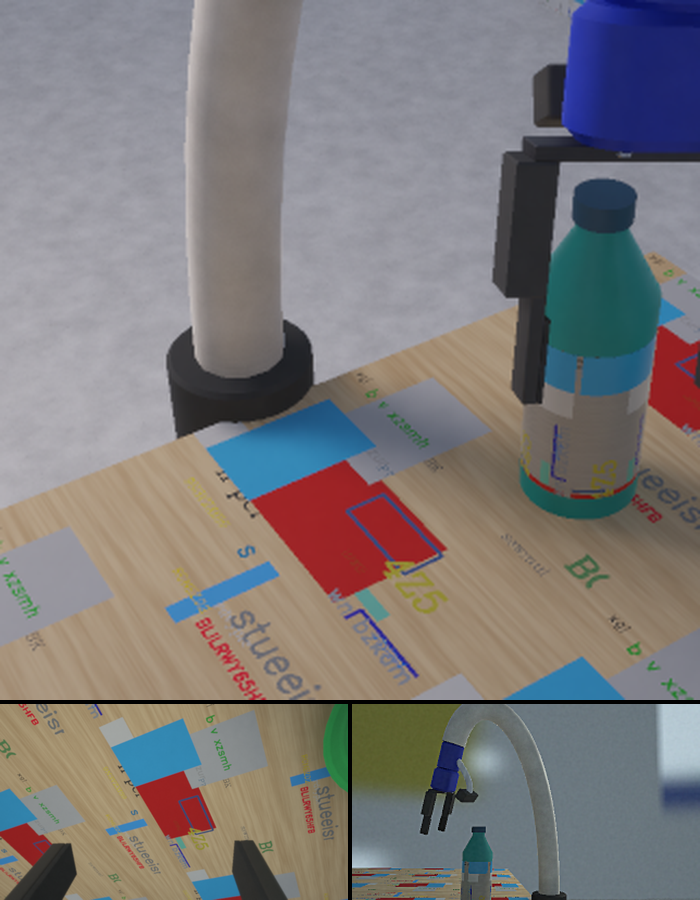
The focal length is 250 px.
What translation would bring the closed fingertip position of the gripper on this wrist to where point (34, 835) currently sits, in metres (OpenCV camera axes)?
(-0.195, 0.024, 0.253)

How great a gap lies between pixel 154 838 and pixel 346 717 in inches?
9.74

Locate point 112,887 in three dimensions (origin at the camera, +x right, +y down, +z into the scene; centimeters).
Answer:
(-10.4, 14.3, 41.8)

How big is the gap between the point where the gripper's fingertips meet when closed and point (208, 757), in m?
0.173

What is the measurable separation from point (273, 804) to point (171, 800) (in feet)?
0.388

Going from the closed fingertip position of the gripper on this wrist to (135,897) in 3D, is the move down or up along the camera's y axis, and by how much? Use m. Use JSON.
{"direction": "down", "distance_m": 0.142}

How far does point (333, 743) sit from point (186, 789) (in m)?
0.148

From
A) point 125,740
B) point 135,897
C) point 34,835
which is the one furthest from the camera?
point 135,897

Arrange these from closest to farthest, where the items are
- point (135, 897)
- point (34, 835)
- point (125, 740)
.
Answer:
point (125, 740) < point (34, 835) < point (135, 897)

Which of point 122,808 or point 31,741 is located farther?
point 122,808

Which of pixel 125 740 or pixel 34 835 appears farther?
pixel 34 835

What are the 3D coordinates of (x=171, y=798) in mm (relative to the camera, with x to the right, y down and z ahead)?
(-3, -4, 297)

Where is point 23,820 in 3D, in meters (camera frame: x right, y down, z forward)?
(-0.210, 0.025, 0.346)

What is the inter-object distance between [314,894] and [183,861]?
0.675 ft

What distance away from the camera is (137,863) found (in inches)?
14.78

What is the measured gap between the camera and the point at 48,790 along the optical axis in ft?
1.017

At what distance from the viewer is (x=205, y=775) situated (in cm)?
27.5

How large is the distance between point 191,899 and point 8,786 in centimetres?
31.6

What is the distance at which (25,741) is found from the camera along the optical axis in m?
0.273

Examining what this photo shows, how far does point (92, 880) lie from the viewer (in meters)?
0.414

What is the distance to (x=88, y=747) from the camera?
0.269m

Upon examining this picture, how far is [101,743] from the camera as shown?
265mm

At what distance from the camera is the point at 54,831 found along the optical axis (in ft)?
1.159

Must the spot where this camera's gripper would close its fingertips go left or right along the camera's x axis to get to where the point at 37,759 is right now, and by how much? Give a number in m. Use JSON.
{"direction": "left", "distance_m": 0.147}

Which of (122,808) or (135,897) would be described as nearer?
(122,808)

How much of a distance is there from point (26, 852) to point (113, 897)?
16.0 centimetres

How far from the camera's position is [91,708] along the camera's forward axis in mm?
244
